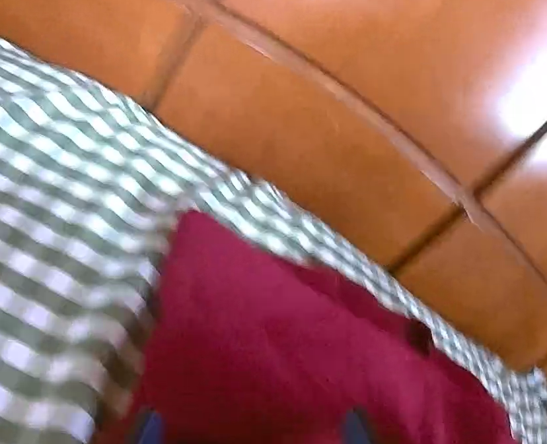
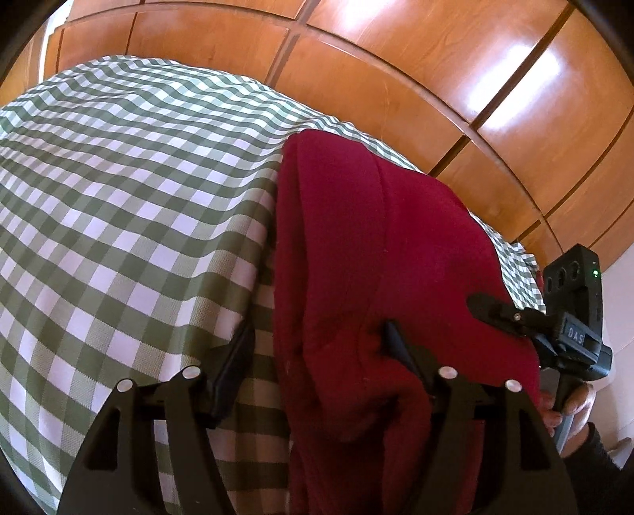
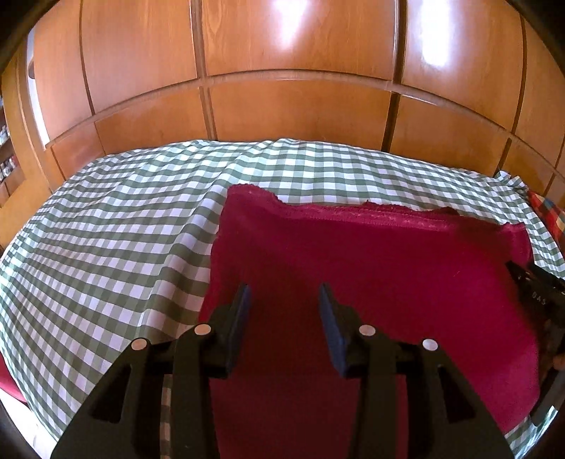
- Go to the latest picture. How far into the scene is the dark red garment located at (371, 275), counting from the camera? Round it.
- 16 centimeters.
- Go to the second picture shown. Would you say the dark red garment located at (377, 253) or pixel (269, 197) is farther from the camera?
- Pixel (269, 197).
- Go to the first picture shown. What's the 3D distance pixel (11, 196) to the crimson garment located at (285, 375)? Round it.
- 22 centimeters.
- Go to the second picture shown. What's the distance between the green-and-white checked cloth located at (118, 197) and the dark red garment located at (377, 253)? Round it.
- 17 centimeters.
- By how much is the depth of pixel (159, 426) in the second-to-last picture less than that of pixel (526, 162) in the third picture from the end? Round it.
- 37 centimeters.
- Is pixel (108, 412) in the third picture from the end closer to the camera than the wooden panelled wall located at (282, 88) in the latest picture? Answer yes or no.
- Yes.
